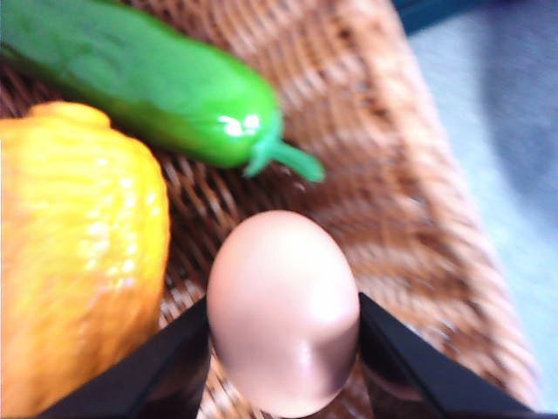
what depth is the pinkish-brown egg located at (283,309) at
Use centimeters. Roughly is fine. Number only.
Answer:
9
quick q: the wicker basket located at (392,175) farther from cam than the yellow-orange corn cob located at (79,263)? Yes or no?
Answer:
Yes.
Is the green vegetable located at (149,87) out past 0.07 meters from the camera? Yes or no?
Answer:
Yes.
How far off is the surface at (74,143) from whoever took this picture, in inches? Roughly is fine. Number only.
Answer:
4
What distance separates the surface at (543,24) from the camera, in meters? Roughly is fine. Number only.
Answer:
0.20
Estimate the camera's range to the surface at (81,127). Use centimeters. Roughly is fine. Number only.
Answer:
9
